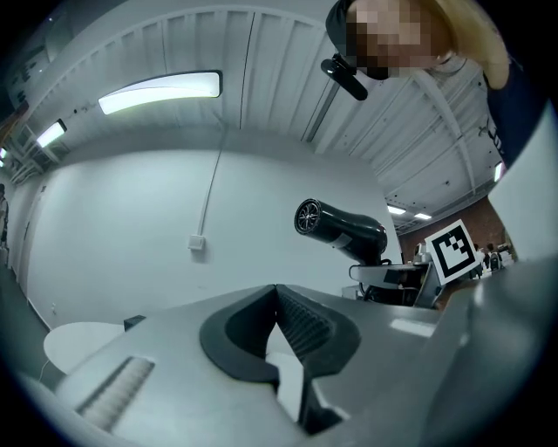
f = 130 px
Input: which of the surface at <242, 134> and the surface at <317, 243> does the camera see from farther away
Answer in a sentence.
Output: Given the surface at <242, 134> and the surface at <317, 243>, the farther one from the lens is the surface at <242, 134>.
Input: How much deeper does the surface at <261, 202> sit in the image than the surface at <221, 269>? Answer in a sentence.
Output: Seen from the camera, the surface at <261, 202> lies further off than the surface at <221, 269> by about 231 millimeters.
Input: depth of the surface at <342, 265>
Answer in a sentence.
Output: The camera depth at the surface at <342, 265> is 943 millimeters.
Input: please estimate depth for the surface at <275, 280>
Answer in a sentence.
Output: The camera depth at the surface at <275, 280> is 785 millimeters.
Input: Tell me how far into the scene the surface at <290, 320> sits, measured from the camera. Answer in a sentence.
Output: Looking through the camera, the surface at <290, 320> is about 86 millimeters away.
Input: how far the surface at <290, 320> from the surface at <342, 265>
Answer in a sentence.
Output: Taking depth into account, the surface at <290, 320> and the surface at <342, 265> are 1017 millimeters apart.
